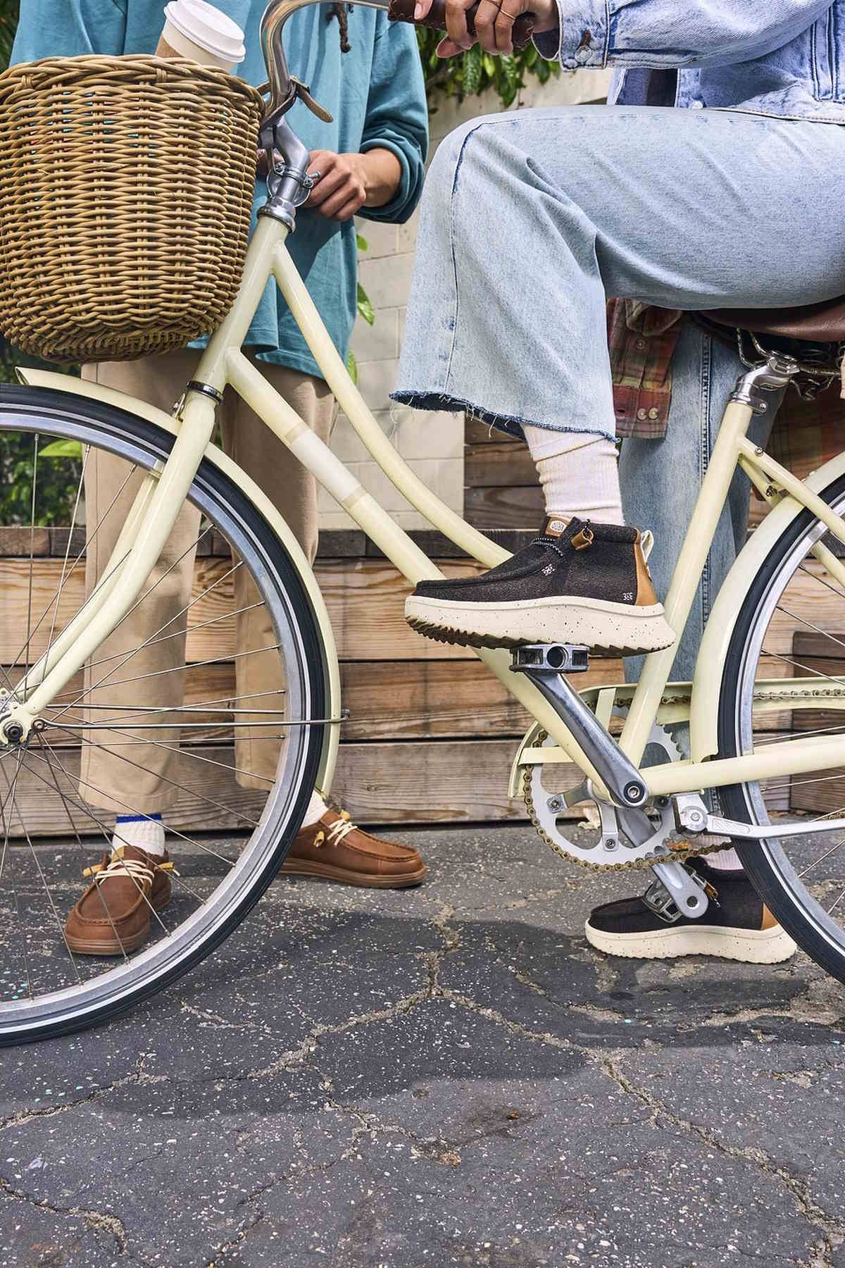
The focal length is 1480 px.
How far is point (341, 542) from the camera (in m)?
2.093
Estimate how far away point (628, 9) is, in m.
1.371
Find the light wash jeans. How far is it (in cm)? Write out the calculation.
Position in the image: (681, 481)
Endpoints: (673, 678), (700, 329)
Span in pixels = sqrt((700 - 673)^2 + (678 - 329)^2) = 350 px
Actual span: about 39.6 cm
Depth = focal length * actual span / span in pixels = 1480 * 39.6 / 350 = 167.5 cm
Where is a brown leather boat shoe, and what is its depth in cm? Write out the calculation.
Position in the image: (353, 856)
Endpoints: (294, 843), (427, 870)
Span in pixels = sqrt((427 - 294)^2 + (870 - 843)^2) = 136 px
Actual span: about 17.6 cm
Depth = focal length * actual span / span in pixels = 1480 * 17.6 / 136 = 191.5 cm
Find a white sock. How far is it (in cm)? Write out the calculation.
Position in the image: (577, 475)
Endpoints: (524, 424), (620, 523)
Span in pixels = sqrt((620 - 524)^2 + (523 - 424)^2) = 138 px
Actual span: about 13.3 cm
Depth = focal length * actual span / span in pixels = 1480 * 13.3 / 138 = 142.6 cm
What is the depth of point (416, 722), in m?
2.137
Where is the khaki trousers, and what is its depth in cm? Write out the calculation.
Position in the image: (171, 589)
Endpoints: (144, 811), (258, 361)
Span in pixels = sqrt((258 - 144)^2 + (811 - 361)^2) = 464 px
Actual span: about 54.3 cm
Depth = focal length * actual span / span in pixels = 1480 * 54.3 / 464 = 173.2 cm
